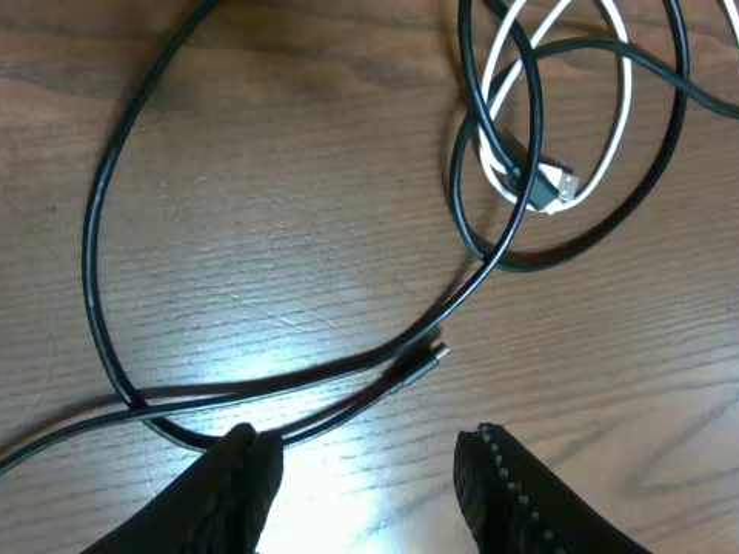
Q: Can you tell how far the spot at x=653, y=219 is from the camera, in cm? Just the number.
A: 24.5
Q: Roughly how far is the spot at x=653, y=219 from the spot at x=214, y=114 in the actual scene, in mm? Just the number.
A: 208
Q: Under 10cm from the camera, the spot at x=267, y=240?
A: No.
